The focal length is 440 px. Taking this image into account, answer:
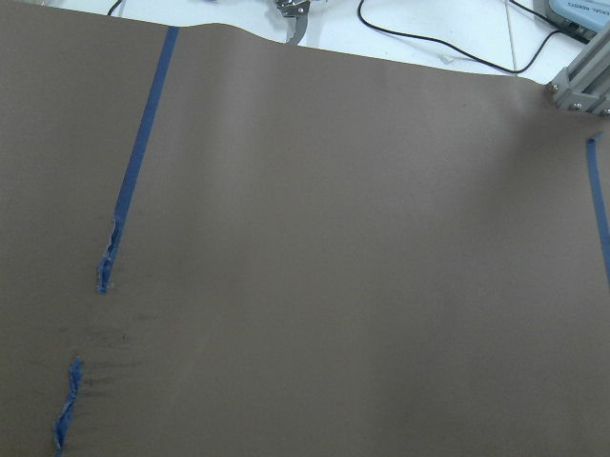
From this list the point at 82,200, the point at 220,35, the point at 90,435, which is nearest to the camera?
the point at 90,435

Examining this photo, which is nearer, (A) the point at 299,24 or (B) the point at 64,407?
(B) the point at 64,407

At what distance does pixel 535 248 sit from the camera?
0.36 metres

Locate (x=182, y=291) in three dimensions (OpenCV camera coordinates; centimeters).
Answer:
(-8.8, 4.3, 31.7)

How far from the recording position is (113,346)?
0.974 feet

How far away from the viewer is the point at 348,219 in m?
0.35

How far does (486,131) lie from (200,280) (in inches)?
11.26

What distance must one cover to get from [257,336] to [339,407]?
7.3cm

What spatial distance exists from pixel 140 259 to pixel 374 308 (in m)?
0.17

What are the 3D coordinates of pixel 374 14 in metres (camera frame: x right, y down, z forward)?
(0.092, -0.291, 0.594)

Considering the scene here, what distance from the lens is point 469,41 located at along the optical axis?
597 millimetres

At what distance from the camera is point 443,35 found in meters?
0.60

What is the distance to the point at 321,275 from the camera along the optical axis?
334 millimetres

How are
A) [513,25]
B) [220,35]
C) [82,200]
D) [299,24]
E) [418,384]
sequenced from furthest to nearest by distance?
[513,25] > [299,24] > [220,35] > [82,200] > [418,384]

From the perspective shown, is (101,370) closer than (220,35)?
Yes

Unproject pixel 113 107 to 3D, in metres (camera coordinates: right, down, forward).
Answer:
(-0.159, -0.103, 0.368)

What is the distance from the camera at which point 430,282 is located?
1.125 feet

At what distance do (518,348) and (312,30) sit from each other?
0.45 meters

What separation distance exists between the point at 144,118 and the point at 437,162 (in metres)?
0.25

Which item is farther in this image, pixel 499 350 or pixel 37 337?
pixel 499 350

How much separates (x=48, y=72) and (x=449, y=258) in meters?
0.37

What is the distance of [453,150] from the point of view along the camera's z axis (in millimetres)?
394

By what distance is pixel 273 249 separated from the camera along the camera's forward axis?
337 millimetres
